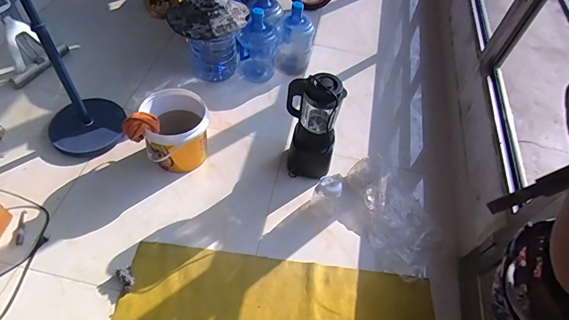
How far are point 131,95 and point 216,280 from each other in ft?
3.318

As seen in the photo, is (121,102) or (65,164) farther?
(121,102)

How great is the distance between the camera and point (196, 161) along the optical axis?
1.508 m

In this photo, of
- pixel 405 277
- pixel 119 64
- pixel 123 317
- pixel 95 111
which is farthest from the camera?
pixel 119 64

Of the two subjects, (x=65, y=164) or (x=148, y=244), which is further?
(x=65, y=164)

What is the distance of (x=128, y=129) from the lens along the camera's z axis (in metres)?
1.328

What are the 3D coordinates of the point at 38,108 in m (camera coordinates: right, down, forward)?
(-1.115, -0.236, 1.671)

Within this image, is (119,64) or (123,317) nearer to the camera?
(123,317)

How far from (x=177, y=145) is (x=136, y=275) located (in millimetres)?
465

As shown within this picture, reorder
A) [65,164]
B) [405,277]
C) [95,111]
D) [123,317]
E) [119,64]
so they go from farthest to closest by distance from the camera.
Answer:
[119,64] → [95,111] → [65,164] → [405,277] → [123,317]

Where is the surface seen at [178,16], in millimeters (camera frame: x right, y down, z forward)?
(-479, -652, 1673)

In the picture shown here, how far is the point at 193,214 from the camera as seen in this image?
4.513ft

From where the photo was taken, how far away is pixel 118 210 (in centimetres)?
150.0

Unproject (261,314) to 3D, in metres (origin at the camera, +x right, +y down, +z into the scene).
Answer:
(-0.076, 0.500, 1.193)

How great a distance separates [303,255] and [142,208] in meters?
0.617

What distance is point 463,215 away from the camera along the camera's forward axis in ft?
4.358

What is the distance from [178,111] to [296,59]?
71.4 centimetres

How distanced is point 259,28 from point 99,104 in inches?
32.52

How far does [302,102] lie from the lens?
1.321 m

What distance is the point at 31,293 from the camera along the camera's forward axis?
3.807 ft

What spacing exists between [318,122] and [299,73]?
1.996 ft

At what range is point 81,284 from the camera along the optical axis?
1.199 metres

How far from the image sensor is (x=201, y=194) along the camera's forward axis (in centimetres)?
144.4
